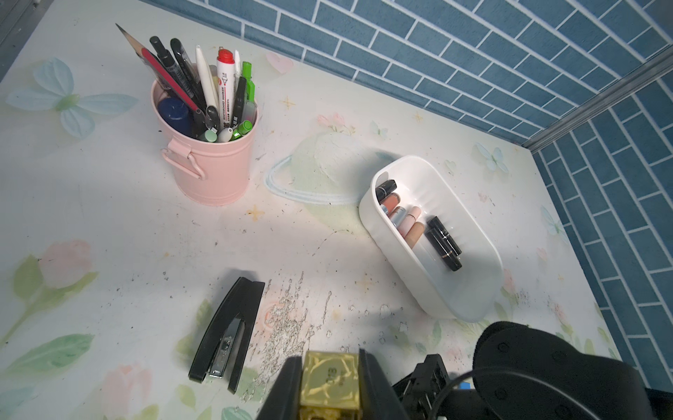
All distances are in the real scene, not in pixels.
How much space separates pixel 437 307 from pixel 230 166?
1.064 ft

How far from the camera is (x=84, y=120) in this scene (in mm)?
290

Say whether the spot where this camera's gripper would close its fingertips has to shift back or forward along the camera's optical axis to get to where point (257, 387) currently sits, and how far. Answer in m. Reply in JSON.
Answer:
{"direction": "forward", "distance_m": 0.163}

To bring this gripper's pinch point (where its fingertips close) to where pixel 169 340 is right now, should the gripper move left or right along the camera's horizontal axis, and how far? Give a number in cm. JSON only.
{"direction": "left", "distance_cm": 16.6}

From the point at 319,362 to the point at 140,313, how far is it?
25.3cm

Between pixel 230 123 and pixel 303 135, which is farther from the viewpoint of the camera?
pixel 303 135

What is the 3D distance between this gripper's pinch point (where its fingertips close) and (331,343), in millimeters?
231

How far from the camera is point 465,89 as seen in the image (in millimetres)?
591

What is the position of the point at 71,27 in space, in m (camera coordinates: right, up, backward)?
(-0.355, 0.258, -0.327)

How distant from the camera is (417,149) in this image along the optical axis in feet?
1.750

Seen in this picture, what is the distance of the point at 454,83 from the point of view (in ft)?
1.893

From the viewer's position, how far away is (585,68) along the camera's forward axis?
0.554m

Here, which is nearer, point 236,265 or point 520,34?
point 236,265

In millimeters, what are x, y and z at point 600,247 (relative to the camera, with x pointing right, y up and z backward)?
(693, -52, -601)

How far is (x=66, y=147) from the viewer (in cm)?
27.3

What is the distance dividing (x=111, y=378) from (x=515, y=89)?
2.942 feet

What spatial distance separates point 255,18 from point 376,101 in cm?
28.4

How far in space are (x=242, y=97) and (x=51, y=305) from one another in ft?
0.851

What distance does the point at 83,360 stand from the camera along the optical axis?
0.217m

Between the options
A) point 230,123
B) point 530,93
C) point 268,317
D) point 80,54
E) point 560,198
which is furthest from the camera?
point 560,198

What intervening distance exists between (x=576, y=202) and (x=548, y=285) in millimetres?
290

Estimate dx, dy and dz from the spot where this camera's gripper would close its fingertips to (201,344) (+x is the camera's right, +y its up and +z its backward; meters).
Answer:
(-0.126, -0.059, -0.136)

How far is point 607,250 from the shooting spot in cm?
58.8

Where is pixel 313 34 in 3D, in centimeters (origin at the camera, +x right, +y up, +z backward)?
(-3.1, 35.8, -47.2)

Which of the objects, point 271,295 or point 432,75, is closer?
point 271,295

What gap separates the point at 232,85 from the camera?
0.779 ft

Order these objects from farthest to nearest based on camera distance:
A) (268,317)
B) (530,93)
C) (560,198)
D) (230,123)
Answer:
(560,198) → (530,93) → (268,317) → (230,123)
